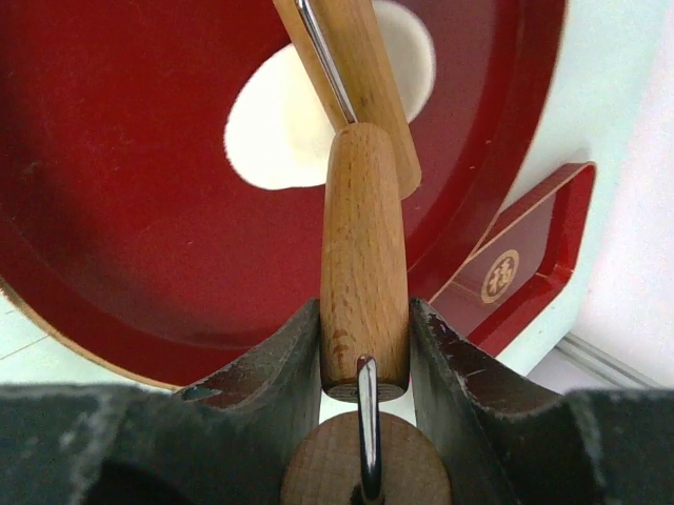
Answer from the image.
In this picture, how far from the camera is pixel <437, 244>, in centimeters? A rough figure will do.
Approximately 31cm.
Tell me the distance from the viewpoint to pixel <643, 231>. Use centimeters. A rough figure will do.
Approximately 52cm.
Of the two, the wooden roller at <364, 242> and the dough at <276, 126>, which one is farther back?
The dough is the farther one.
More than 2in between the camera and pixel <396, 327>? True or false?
True.
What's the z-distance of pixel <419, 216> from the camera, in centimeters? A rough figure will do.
30cm, roughly.
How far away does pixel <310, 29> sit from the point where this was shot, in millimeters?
About 145mm from the camera.
